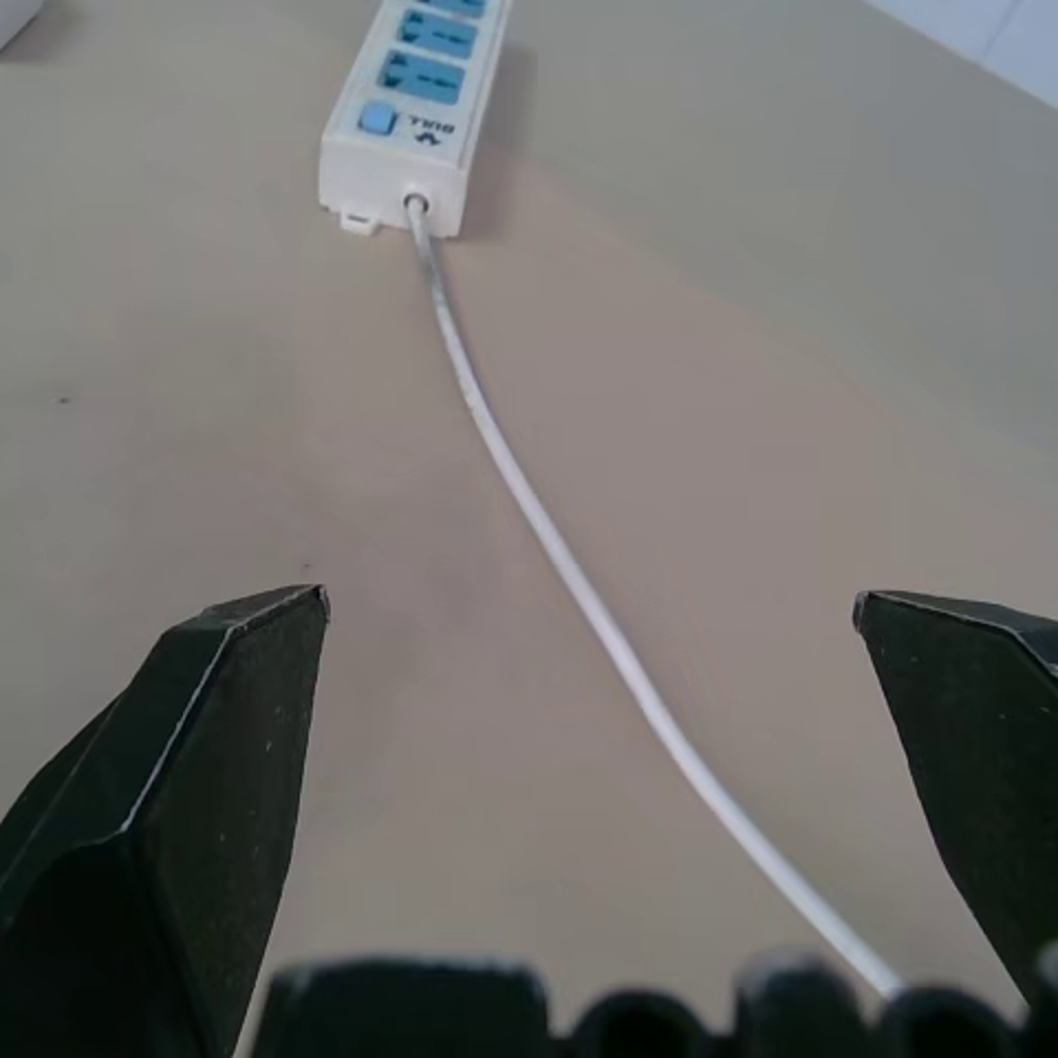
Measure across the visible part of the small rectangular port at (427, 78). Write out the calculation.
True span ≈ 3.2 cm
Edge pixels: (384, 67), (458, 87)
Span in pixels = √((458 − 384)² + (87 − 67)²) = 77 px
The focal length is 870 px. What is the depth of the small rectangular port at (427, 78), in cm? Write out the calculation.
Distance from the camera = focal length × true span / span in pixels = 870 × 3.2 / 77 = 36.2 cm
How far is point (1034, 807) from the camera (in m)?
0.071
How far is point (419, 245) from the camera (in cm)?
34.2
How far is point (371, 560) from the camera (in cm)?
26.6
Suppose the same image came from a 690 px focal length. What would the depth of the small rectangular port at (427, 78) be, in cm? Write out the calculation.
Distance from the camera = focal length × true span / span in pixels = 690 × 3.2 / 77 = 28.7 cm
